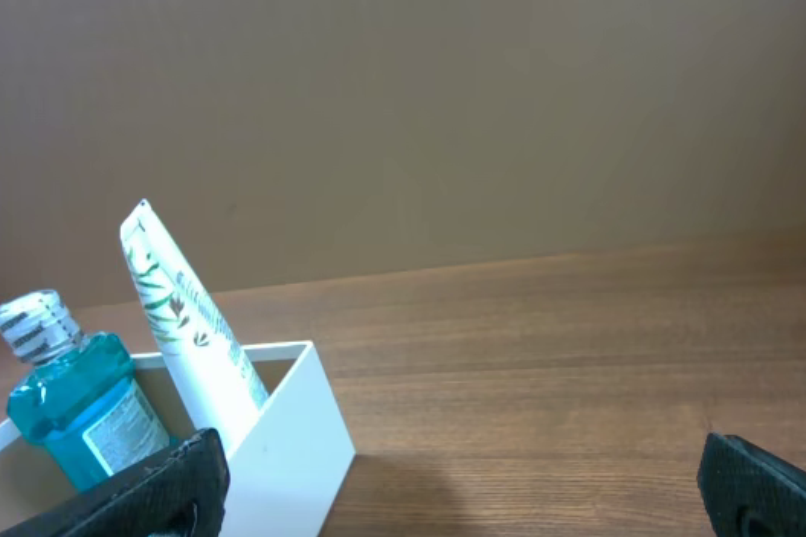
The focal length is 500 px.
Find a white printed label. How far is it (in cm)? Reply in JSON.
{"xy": [125, 437], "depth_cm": 31.0}
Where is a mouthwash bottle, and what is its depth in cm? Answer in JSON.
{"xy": [78, 409], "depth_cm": 28.6}
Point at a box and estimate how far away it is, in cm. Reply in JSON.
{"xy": [292, 456], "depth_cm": 28.7}
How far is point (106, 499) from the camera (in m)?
0.06
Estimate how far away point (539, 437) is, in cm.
35.4
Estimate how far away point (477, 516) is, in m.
0.30
